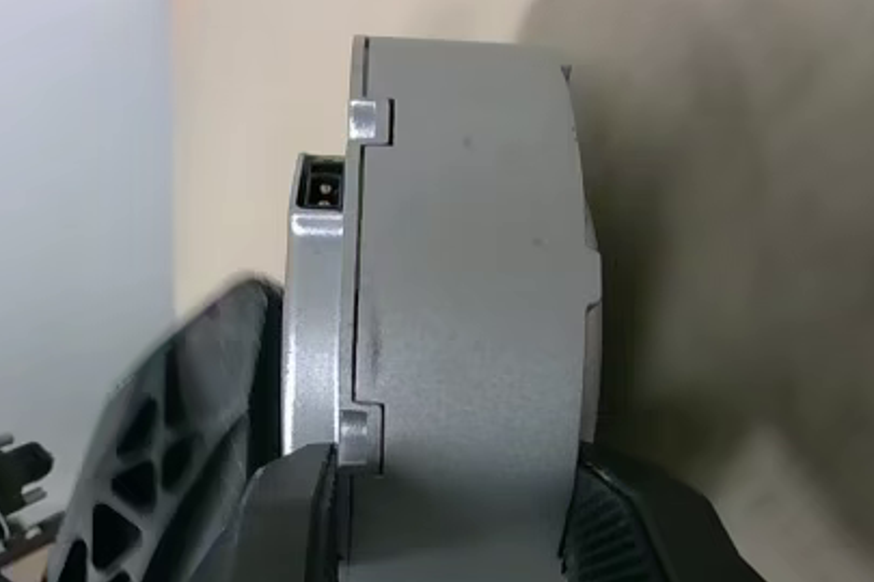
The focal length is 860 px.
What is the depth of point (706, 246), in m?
0.111
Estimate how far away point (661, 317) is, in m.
0.118
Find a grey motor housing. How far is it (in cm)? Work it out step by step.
Position in the image: (441, 257)
Edge pixels: (284, 348), (599, 357)
Span in the image = √((599 - 284)² + (357 - 348)²) = 315 px
Real span ≈ 3.4 cm
Depth = focal length · real span / span in the image = 860 · 3.4 / 315 = 9.3 cm
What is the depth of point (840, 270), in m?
0.092
